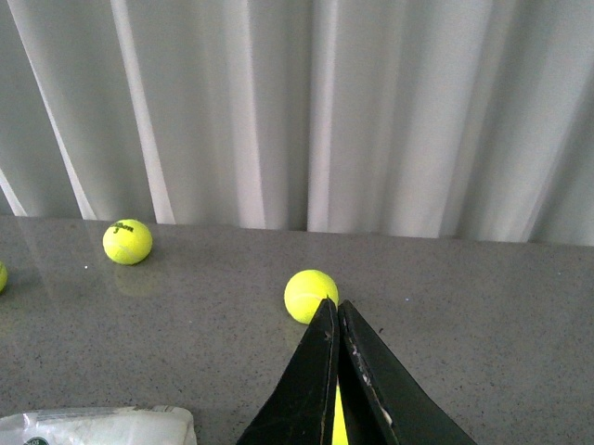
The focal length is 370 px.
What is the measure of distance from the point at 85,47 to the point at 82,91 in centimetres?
6.5

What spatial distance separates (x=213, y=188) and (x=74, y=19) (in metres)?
0.321

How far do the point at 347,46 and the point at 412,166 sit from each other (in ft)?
0.713

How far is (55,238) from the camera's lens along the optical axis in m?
0.645

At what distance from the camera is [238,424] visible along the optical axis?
1.174ft

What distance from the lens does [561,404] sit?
0.383m

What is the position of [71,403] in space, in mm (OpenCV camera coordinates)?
(-232, 182, 376)

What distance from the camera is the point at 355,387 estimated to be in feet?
0.254

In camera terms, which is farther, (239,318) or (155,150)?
(155,150)

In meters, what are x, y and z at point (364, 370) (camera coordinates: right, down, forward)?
(0.013, 0.028, 0.072)

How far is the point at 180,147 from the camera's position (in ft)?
2.020

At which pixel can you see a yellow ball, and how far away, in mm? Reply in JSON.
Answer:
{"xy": [308, 293], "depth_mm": 444}

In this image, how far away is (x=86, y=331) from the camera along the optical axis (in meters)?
0.461

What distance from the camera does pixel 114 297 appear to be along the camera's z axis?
20.41 inches

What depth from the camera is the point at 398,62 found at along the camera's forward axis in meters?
0.533

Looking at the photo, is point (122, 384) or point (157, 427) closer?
point (157, 427)

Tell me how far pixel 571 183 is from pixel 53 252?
2.877 feet
